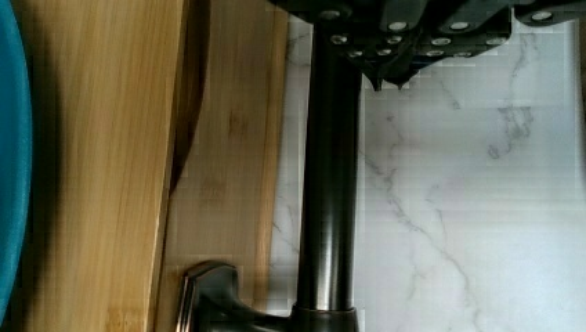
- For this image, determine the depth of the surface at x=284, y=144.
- 241mm.
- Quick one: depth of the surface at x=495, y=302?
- 207mm.
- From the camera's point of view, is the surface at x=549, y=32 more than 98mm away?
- Yes.
